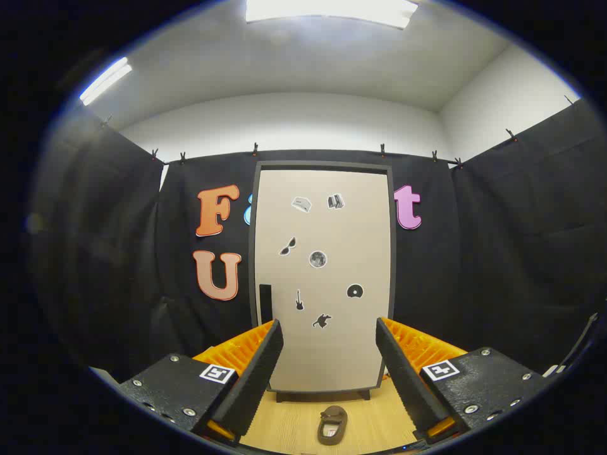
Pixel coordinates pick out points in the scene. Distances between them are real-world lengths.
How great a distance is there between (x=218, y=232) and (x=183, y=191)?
16.44 inches

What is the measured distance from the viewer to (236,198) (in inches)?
43.70

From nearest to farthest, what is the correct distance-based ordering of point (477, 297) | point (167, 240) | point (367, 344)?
point (367, 344) < point (477, 297) < point (167, 240)

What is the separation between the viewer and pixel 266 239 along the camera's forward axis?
508mm

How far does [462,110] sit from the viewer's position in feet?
3.786

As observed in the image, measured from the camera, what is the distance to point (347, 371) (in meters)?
0.449

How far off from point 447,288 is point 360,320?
907mm

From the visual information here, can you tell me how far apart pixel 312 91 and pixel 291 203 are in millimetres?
1826

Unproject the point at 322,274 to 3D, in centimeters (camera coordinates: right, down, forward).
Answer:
(4.4, 13.2, 49.4)

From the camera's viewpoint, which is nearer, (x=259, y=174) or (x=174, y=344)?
(x=259, y=174)

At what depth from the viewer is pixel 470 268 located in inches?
34.80

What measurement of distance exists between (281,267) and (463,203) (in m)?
1.177

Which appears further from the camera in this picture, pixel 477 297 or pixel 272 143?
pixel 272 143

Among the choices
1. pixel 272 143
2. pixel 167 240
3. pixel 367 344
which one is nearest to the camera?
pixel 367 344

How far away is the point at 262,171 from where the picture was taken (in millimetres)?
529

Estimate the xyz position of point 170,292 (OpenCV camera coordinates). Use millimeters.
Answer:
(-833, 439, 1021)

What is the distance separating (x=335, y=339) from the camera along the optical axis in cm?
46.7

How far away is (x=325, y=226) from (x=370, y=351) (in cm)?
41.8

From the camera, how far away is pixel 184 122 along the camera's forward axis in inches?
61.09

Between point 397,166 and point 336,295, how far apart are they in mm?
1056

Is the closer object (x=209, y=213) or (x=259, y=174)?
(x=259, y=174)

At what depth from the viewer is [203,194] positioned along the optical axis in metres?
1.124

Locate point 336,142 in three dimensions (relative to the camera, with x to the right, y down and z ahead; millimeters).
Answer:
(234, -758, 1467)
